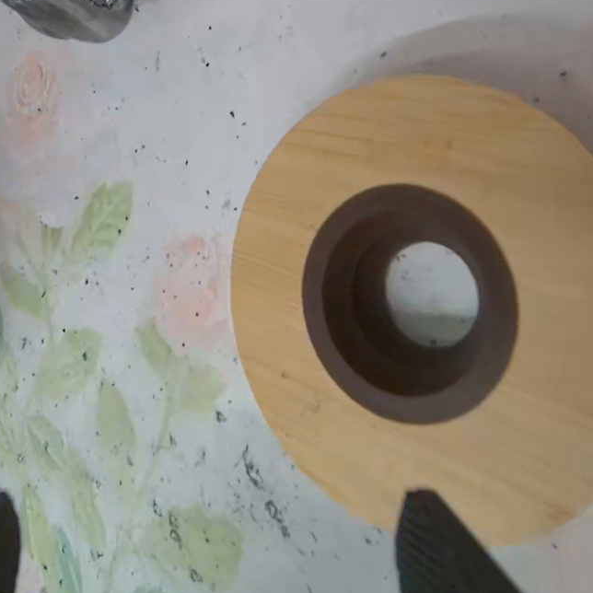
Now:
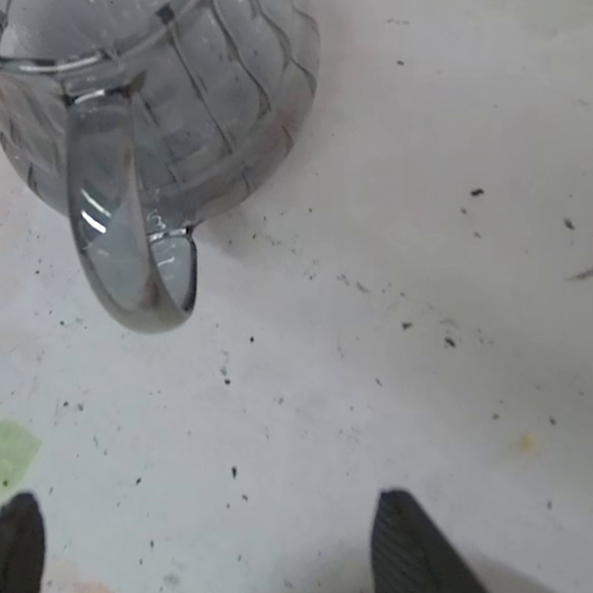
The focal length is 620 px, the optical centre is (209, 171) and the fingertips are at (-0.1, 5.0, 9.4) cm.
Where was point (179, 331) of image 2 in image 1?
[170, 56]
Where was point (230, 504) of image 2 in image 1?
[238, 134]
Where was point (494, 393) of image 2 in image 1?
out of view
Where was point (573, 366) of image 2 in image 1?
out of view
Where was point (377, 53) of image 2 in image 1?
out of view
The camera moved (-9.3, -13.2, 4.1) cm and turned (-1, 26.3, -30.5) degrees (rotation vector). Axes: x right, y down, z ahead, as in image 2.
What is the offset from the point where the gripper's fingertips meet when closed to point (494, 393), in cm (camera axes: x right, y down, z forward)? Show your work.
In image 1: out of view, so can't triangulate
Depth ≈ 18.2 cm
Right of the camera ≈ 8.4 cm
Down from the camera ≈ 6.1 cm
Offset = (right, down, depth) − fingertips = (8.4, 6.1, 18.2) − (-0.1, 5.0, 9.4) = (8.5, 1.1, 8.8) cm
Between the fingers? no
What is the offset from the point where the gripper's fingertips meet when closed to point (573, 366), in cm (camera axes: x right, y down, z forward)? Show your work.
In image 1: out of view, so can't triangulate
Depth ≈ 18.1 cm
Right of the camera ≈ 10.6 cm
Down from the camera ≈ 5.3 cm
Offset = (right, down, depth) − fingertips = (10.6, 5.3, 18.1) − (-0.1, 5.0, 9.4) = (10.7, 0.3, 8.7) cm
Between the fingers? no
